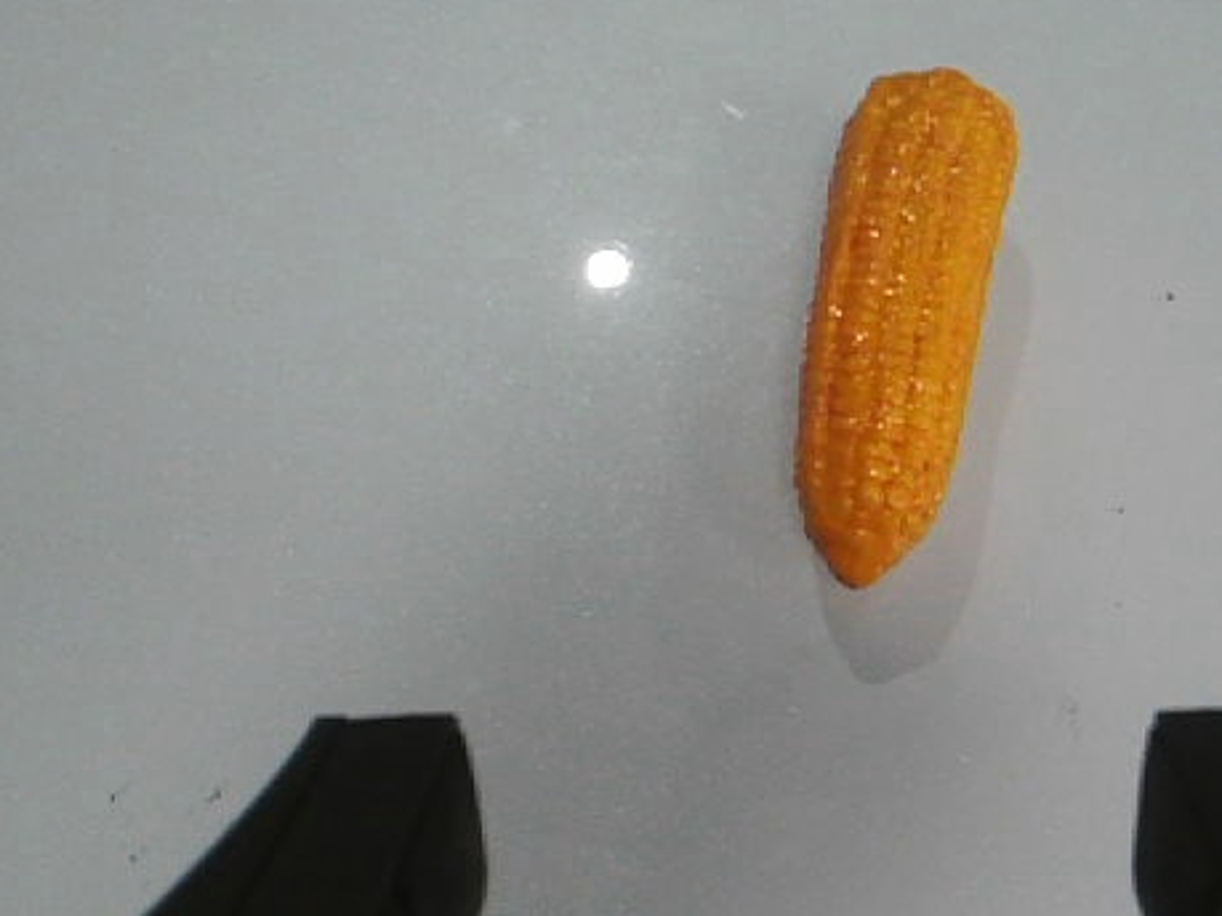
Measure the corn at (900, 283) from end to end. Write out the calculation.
True size ≈ 13.4 cm
Opposite edges: (841, 578), (944, 69)
Apparent size = √((944 − 841)² + (578 − 69)²) = 519 px
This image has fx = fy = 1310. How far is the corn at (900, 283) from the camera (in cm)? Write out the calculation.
Distance from the camera = focal length × true size ÷ apparent size = 1310 × 13.4 ÷ 519 = 33.8 cm
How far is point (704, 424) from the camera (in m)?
0.345
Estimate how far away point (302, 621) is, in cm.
32.3
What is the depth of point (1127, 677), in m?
0.318
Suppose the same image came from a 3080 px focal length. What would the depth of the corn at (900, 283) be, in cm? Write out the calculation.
Distance from the camera = focal length × true size ÷ apparent size = 3080 × 13.4 ÷ 519 = 79.5 cm
